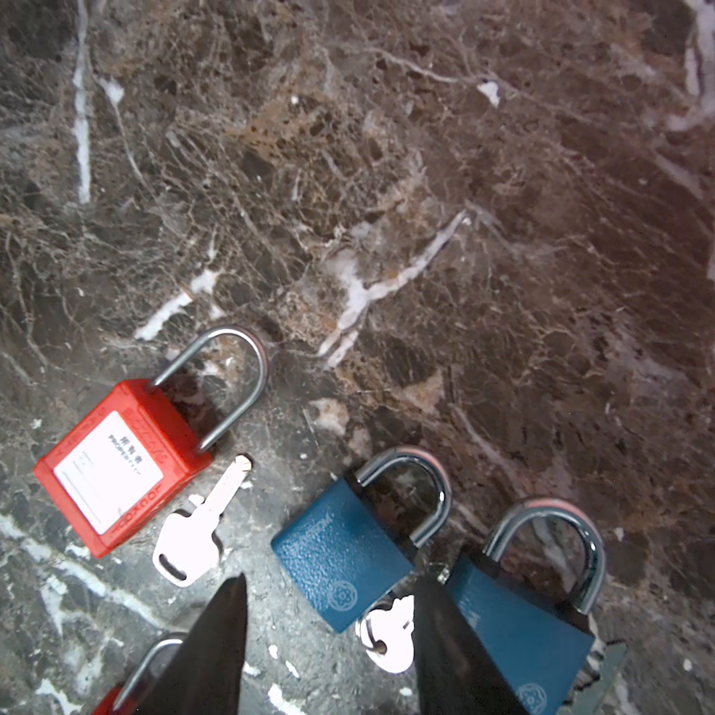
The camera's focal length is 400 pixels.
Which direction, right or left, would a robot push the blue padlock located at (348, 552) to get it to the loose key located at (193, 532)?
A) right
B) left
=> B) left
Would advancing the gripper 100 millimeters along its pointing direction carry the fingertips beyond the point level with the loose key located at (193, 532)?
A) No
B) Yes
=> B) Yes
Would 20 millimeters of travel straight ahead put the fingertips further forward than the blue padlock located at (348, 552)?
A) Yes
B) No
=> B) No
